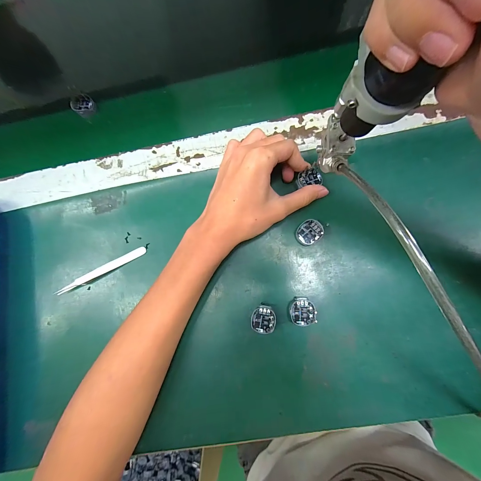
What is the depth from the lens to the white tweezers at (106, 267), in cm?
26.0
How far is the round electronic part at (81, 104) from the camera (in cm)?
30.5
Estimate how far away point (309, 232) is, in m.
0.24
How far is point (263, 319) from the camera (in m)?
0.23
